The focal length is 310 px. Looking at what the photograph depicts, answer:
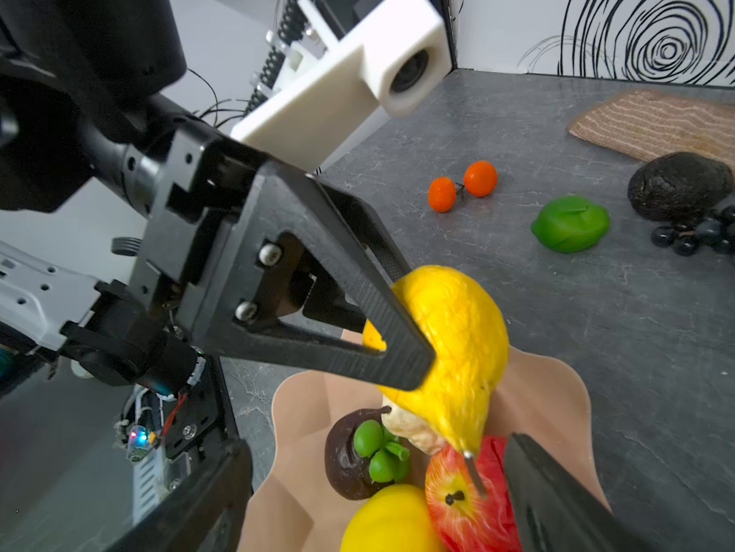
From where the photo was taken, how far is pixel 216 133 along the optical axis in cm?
10.0

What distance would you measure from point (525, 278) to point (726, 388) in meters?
0.160

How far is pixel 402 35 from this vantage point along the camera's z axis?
0.343ft

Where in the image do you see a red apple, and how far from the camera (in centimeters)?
[460, 502], 17.6 centimeters

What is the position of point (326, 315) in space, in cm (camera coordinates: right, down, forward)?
(-2.2, 2.0, 16.8)

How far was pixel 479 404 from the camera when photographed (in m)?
0.098

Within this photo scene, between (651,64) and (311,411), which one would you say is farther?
(651,64)

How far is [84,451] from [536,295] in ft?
1.951

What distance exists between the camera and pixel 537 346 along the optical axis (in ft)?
0.924

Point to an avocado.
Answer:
(681, 185)

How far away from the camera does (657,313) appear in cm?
25.9

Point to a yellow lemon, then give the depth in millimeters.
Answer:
[456,334], 101 millimeters

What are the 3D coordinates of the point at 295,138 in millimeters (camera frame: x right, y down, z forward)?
(-29, -52, 126)

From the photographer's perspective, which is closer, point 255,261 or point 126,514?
point 255,261

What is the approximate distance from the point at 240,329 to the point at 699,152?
18.91 inches

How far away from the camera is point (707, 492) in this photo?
190 millimetres

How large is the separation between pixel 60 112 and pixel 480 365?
217 millimetres

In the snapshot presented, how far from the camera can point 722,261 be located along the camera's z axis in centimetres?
26.2

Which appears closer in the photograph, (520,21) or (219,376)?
(219,376)

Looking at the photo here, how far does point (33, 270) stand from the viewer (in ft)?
0.969
